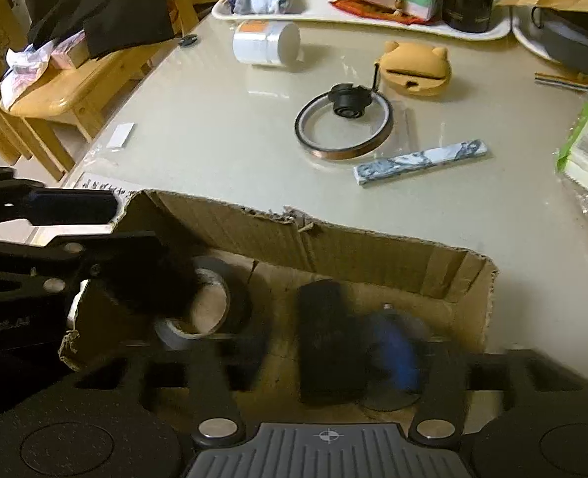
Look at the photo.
### From where the camera is, is pixel [22, 191] the more distant one compared to the cardboard box located at [382, 256]? (yes/no)
No

### How distant is the cardboard box located at [382, 256] from pixel [372, 244]?
1.3 centimetres or so.

### Depth to pixel [356, 189], please.
Around 30.0 centimetres.

### Find the distance between pixel [279, 455] and the camera.
It's 5.1 centimetres away.

